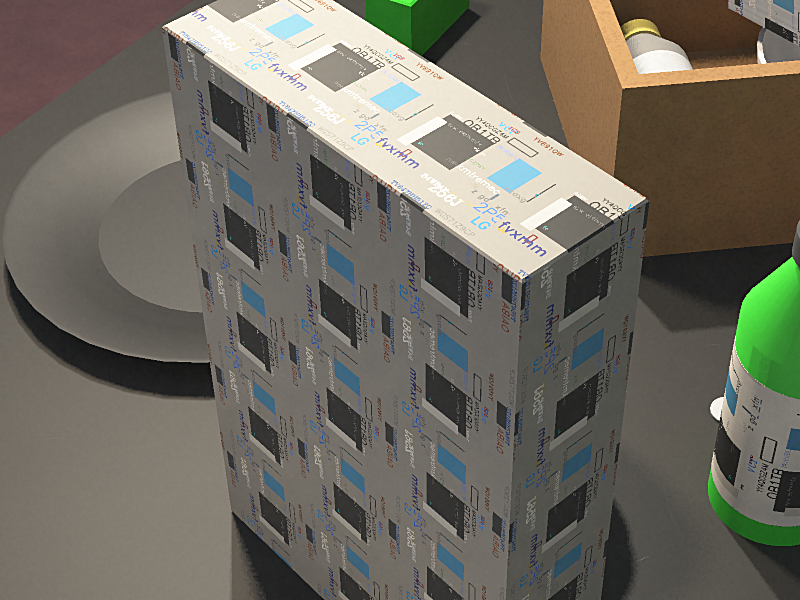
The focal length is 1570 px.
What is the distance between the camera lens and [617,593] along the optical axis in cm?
72.7

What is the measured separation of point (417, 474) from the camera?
587 mm

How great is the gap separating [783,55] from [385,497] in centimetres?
49.9

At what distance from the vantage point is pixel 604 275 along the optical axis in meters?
0.502

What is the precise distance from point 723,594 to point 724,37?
1.434 feet

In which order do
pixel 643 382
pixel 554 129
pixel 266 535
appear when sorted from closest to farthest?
pixel 266 535 < pixel 643 382 < pixel 554 129

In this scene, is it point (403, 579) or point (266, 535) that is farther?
point (266, 535)

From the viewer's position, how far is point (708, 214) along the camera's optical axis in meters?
0.877

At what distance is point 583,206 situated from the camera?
0.494 metres

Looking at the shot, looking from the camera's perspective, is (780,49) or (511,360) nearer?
(511,360)

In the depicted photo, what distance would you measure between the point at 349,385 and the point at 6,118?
1724 mm

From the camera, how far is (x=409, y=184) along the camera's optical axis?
0.503m

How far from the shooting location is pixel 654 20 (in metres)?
1.012

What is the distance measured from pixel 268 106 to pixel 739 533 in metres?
0.346

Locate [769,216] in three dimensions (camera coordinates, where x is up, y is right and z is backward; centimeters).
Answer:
(4.7, 20.8, -88.4)

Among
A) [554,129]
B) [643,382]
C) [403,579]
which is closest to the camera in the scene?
[403,579]

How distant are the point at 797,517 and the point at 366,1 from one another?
0.459 metres

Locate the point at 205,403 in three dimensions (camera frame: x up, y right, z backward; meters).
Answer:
(-0.054, -0.101, -0.817)

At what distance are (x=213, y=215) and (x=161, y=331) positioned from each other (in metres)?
0.236

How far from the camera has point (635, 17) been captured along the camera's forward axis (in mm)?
1009

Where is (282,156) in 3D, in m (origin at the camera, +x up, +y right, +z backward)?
(0.050, -0.041, -0.548)

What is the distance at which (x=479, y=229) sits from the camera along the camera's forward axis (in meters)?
0.487
